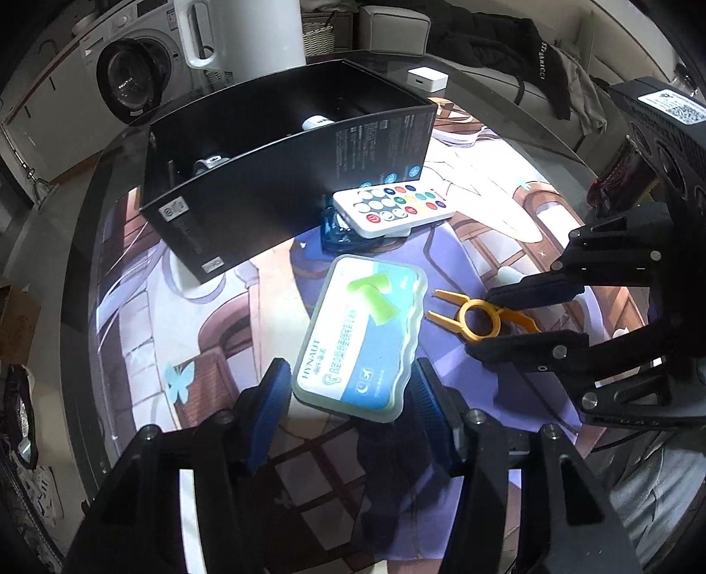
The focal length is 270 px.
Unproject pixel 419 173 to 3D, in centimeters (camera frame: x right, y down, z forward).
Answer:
(5.0, -8.8, 18.2)

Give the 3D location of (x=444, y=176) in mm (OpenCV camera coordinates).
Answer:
(78, -98, 203)

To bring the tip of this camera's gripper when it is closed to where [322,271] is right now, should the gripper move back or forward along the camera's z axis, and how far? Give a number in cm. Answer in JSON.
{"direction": "forward", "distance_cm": 3.0}

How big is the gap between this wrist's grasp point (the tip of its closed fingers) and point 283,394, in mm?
38

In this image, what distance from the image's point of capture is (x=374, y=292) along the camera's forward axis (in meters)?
0.132

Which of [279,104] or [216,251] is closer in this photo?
[216,251]

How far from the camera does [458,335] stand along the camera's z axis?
145 mm

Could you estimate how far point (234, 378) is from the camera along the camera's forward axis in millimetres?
132

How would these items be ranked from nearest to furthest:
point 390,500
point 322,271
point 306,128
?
point 390,500
point 322,271
point 306,128

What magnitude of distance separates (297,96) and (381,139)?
0.359 feet

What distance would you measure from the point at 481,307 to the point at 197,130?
243mm

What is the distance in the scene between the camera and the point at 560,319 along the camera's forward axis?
0.150 metres

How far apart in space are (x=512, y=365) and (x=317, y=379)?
4.46 inches

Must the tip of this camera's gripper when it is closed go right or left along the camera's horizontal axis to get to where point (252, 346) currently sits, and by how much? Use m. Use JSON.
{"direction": "left", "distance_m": 0.054}

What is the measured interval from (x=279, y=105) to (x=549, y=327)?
26.6 cm

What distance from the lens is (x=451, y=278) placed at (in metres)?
0.161

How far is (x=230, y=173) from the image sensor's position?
106 millimetres

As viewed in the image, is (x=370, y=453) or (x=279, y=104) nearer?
(x=370, y=453)

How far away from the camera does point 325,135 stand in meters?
0.116

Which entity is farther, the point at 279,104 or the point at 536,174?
the point at 536,174

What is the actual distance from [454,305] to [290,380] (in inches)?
3.99

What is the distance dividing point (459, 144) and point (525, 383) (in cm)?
22.6

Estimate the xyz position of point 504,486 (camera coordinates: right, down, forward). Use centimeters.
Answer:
(3.6, 4.5, 4.4)

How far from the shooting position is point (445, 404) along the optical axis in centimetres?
8.2

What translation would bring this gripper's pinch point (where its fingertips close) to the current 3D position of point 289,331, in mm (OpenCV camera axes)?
(-33, -14, 14)

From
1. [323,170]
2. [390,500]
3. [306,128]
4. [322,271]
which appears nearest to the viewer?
[390,500]

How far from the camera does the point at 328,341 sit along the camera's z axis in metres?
0.124
